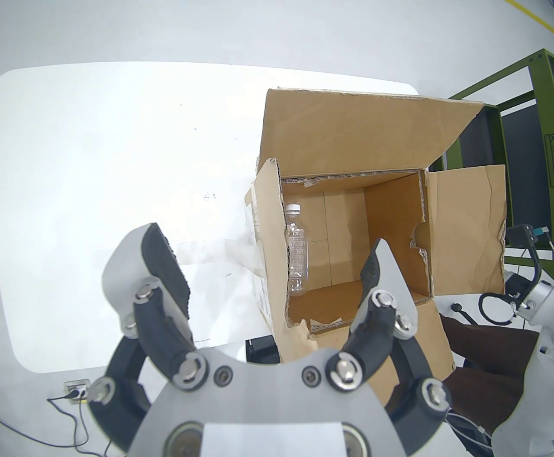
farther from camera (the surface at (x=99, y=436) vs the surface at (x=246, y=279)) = surface at (x=99, y=436)
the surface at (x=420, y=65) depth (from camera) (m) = 1.310
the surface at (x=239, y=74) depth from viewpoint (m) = 0.433
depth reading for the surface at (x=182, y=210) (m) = 0.412
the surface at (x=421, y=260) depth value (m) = 0.371
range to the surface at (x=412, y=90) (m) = 0.537
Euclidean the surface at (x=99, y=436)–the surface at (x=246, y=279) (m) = 1.242
